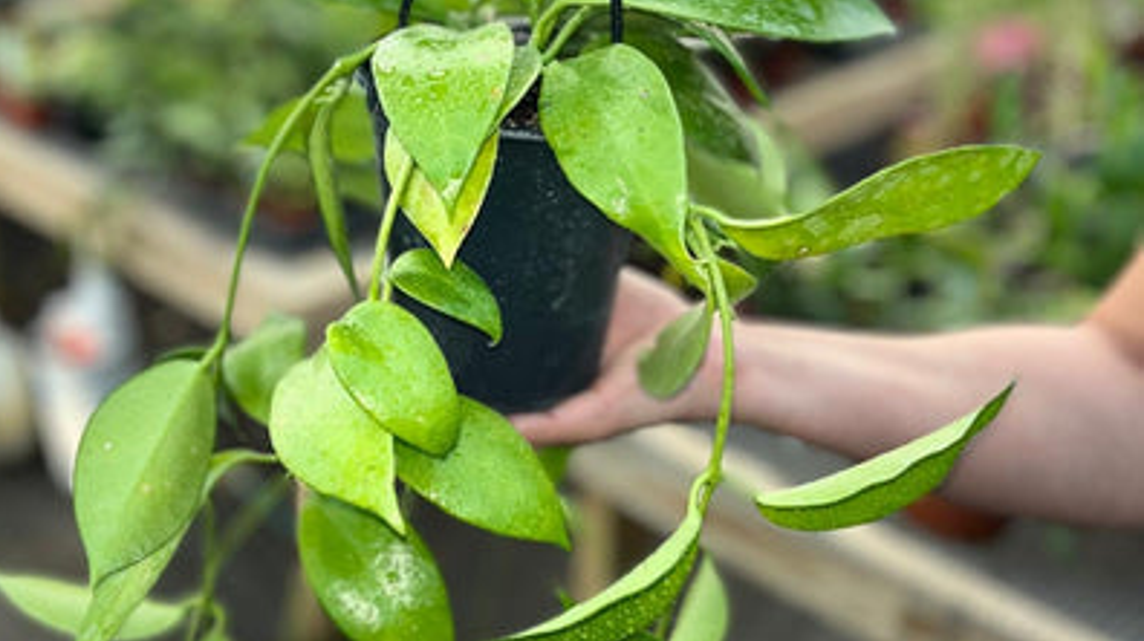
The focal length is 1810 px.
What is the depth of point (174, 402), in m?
0.692
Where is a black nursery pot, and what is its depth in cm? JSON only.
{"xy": [530, 281], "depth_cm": 74.6}
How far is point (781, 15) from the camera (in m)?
0.682
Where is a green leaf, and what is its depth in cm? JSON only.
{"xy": [894, 203], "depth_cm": 63.5}
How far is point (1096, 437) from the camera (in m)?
0.897
